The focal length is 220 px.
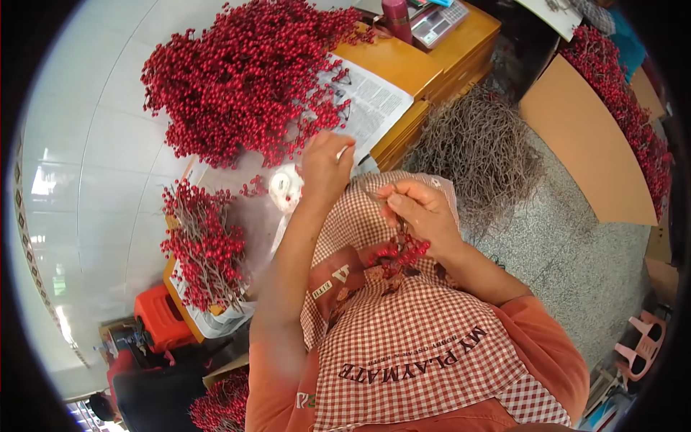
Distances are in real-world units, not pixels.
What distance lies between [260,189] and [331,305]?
13.28 inches

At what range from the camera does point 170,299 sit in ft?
2.93

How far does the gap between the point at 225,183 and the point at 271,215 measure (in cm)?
20.9

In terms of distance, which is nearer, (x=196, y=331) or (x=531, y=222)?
(x=531, y=222)

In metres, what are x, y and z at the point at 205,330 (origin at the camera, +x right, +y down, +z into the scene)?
(-0.711, 0.560, 0.809)

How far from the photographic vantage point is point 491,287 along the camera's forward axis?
0.27 meters

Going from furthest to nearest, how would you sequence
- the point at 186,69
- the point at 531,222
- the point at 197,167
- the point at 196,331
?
the point at 196,331
the point at 531,222
the point at 197,167
the point at 186,69

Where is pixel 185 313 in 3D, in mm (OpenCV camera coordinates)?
(-872, 520, 853)

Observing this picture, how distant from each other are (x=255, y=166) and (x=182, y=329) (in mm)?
1015

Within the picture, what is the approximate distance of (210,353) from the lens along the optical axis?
1.25 metres

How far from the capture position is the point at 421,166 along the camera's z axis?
2.554 feet

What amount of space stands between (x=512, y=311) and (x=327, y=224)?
1.381 feet

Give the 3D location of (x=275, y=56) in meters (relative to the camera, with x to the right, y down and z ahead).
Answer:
(-0.188, -0.405, 0.431)

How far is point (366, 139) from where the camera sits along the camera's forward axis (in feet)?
1.50

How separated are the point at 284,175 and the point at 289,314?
27.9 cm

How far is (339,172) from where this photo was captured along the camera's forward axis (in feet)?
1.05

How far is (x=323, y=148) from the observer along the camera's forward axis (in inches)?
12.03

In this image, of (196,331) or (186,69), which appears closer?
(186,69)

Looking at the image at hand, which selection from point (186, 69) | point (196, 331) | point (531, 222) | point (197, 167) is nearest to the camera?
point (186, 69)

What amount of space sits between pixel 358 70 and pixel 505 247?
0.87 meters

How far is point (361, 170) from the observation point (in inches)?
25.24

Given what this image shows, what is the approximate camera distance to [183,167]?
748 millimetres

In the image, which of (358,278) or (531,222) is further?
(531,222)
